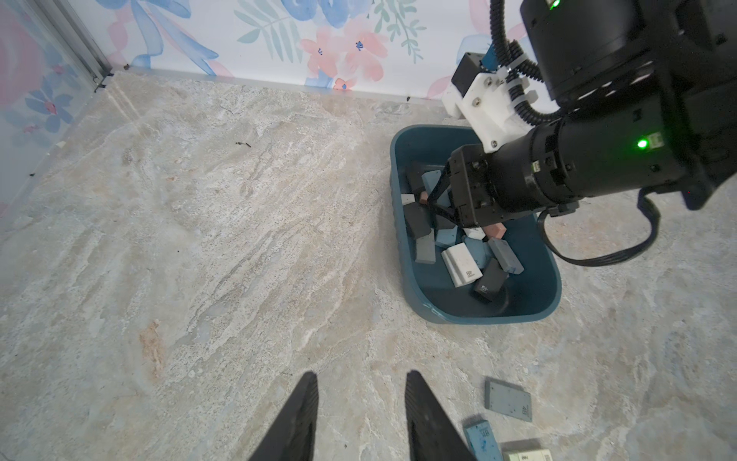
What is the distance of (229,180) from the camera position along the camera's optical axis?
35.4 centimetres

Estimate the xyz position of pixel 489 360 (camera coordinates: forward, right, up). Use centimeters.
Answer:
(28.8, 14.1, -13.2)

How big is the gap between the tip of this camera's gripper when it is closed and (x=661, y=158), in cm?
18.1

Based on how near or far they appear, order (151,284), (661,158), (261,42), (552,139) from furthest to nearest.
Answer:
(261,42)
(151,284)
(552,139)
(661,158)

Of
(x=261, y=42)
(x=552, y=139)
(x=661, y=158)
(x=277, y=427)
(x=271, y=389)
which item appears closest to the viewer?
(x=277, y=427)

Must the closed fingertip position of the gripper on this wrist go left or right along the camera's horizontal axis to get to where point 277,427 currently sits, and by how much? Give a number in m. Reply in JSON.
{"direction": "left", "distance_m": 0.023}

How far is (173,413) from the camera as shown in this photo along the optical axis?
0.237m

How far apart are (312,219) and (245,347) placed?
155mm

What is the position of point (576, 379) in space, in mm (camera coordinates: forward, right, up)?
(289, 239, -152)

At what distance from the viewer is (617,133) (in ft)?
0.478

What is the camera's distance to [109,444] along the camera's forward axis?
22.3cm

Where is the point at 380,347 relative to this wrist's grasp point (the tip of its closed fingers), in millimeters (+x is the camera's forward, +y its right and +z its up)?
(185, 19, -65)

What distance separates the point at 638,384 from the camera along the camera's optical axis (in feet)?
0.966

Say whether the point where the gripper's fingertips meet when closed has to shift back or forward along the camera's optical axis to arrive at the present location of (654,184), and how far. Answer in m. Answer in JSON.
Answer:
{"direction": "forward", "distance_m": 0.048}

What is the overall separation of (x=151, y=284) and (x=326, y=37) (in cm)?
41.7

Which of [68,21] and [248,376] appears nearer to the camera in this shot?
[248,376]

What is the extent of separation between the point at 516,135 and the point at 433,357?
0.222 metres

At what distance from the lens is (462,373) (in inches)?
10.97

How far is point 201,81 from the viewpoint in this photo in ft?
1.419

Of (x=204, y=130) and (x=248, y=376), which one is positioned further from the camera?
(x=204, y=130)

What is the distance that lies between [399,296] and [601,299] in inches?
10.61

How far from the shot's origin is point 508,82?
0.696 feet

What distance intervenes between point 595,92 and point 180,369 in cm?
38.6

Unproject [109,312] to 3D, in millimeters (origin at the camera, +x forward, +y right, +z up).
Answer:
(268, -263, -76)

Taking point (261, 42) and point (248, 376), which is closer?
point (248, 376)

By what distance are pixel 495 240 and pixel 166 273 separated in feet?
1.278

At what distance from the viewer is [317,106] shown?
435mm
